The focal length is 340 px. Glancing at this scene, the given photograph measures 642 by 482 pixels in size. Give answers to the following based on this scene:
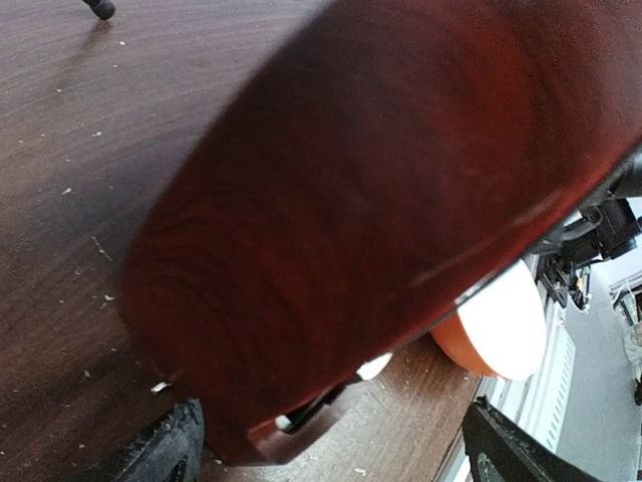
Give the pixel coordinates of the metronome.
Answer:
[381,201]

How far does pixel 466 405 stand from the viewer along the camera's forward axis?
22.6 cm

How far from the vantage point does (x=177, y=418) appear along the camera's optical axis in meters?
0.080

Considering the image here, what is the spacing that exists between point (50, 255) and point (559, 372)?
0.467 m

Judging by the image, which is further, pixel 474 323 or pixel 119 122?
pixel 474 323

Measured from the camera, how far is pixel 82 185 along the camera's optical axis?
157 mm

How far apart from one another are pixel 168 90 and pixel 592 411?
1.945 ft

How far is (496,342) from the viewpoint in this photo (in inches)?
9.36

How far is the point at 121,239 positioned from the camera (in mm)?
159

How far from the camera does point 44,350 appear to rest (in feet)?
0.376

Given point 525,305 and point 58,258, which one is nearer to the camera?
point 58,258

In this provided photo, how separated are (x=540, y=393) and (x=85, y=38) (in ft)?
1.769

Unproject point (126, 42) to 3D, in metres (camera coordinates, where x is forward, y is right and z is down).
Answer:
(0.217, -0.176, -0.179)

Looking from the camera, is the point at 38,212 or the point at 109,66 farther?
the point at 109,66

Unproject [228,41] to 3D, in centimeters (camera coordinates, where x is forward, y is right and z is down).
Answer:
(28.0, -10.1, -20.6)

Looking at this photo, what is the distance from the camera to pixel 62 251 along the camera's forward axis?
138 millimetres

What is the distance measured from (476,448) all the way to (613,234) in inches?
16.36

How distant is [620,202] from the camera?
0.315 meters
